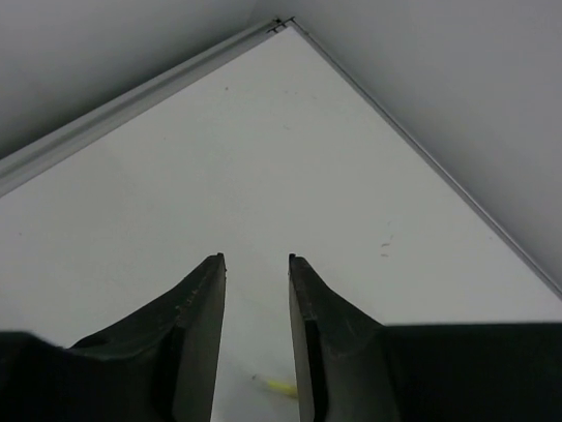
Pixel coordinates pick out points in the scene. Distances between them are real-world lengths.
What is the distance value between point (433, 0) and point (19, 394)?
738 millimetres

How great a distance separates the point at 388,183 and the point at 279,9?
407 mm

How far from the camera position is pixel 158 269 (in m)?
0.419

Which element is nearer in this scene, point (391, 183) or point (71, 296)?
point (71, 296)

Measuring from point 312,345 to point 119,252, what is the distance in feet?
1.251

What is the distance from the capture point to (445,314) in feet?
1.880

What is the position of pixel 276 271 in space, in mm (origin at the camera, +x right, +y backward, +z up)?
(-5, -481, -72)

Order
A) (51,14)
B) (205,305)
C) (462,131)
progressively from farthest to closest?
(462,131) → (51,14) → (205,305)

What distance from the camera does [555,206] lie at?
2.355 feet

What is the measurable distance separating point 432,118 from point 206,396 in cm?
73.6

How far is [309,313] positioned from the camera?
0.297ft

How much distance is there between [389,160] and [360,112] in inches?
3.89

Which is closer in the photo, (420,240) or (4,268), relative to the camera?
(4,268)

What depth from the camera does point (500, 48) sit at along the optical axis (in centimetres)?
62.2

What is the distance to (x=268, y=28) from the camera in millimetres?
712

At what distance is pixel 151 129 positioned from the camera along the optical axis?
491mm

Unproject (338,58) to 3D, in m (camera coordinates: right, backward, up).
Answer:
(0.110, -0.771, 0.289)

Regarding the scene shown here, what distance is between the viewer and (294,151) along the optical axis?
0.582 m

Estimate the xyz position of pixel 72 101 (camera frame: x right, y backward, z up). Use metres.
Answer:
(-0.280, -0.538, 0.147)

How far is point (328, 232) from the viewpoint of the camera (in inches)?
21.42

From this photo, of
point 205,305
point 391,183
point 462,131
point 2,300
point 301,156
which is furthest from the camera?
point 462,131

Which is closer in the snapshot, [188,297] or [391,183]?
[188,297]

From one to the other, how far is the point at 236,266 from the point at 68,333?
0.592 feet
